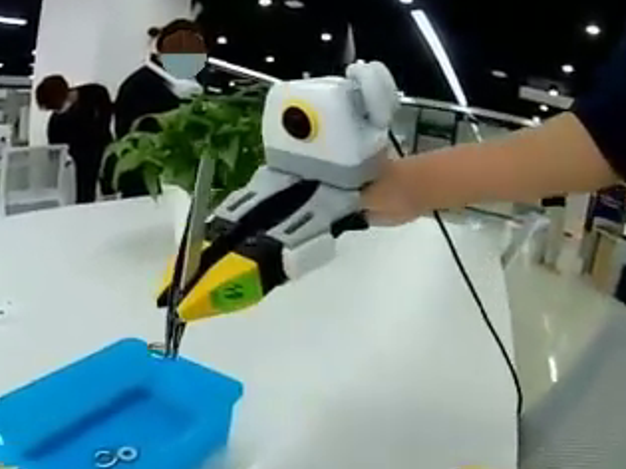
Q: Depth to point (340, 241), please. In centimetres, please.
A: 108.8
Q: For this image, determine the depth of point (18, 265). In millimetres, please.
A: 588
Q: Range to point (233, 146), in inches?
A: 27.3
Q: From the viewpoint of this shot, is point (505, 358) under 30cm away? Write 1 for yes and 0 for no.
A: 0
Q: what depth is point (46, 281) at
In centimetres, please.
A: 54.3
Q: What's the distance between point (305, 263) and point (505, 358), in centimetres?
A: 43.2
